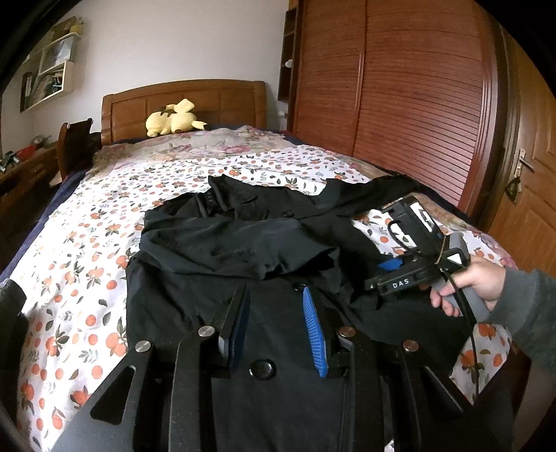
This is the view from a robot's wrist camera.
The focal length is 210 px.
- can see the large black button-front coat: yes
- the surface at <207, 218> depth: 394 mm
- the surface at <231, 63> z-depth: 1406 mm
